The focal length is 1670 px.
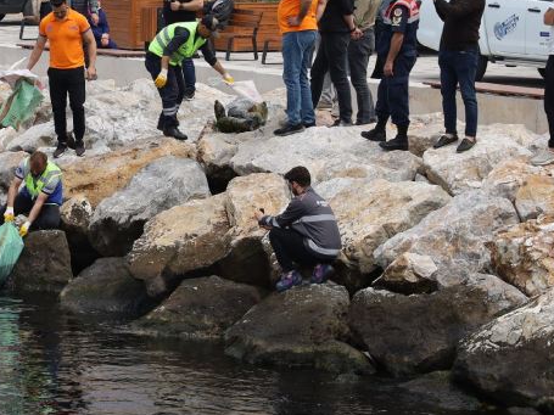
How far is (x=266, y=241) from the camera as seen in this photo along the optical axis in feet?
51.9

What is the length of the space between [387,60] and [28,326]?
4.37m

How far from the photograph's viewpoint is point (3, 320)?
16.0m

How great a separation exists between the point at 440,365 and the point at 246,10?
11.5 meters

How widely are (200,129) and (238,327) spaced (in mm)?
5087

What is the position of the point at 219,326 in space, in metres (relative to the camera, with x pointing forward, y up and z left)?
(15.51, -1.10, 0.53)

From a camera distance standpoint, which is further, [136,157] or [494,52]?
[494,52]

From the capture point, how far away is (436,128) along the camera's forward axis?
17974mm

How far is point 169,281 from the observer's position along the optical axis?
1625 centimetres

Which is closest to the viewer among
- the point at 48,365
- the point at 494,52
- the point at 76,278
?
the point at 48,365

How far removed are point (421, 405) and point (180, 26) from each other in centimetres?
628

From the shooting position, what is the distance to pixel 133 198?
1751 cm

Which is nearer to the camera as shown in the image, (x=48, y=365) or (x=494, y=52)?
(x=48, y=365)

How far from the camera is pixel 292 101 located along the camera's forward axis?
1808 centimetres

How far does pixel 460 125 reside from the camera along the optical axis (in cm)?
1827

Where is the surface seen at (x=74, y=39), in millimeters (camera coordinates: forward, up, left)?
(18228, 1841, 2212)

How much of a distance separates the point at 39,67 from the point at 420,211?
9534mm

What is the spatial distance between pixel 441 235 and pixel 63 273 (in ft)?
14.4

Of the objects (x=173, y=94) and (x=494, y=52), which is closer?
(x=173, y=94)

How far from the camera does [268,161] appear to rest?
57.8 ft

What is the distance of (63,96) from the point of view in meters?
18.6

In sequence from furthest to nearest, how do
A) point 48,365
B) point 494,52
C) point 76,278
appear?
point 494,52
point 76,278
point 48,365

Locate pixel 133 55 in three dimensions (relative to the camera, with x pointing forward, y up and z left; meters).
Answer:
(23.48, 2.14, 2.02)
